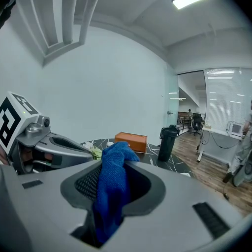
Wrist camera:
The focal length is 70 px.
Roughly how far is the cloth at (x=112, y=182) from pixel (x=73, y=146) in the actual scene (inches)?
Answer:
4.3
How far away from the viewer does the cloth at (x=112, y=182) sit (inches)?
Answer:
2.8
What's the range from the camera to pixel (x=154, y=98) (inches)?
Answer:
62.7
Checking: how far is pixel (x=73, y=146) from my camera right now (inches)?
Answer:
5.0
Could you estimate how far pixel (x=87, y=75) is from the camera (inches)?
Answer:
30.6
As seen in the photo, which lies farther from the camera: pixel (x=105, y=114) or pixel (x=66, y=99)?
Answer:
pixel (x=105, y=114)
Quick one: depth of pixel (x=84, y=97) (inches)?
Answer:
32.2
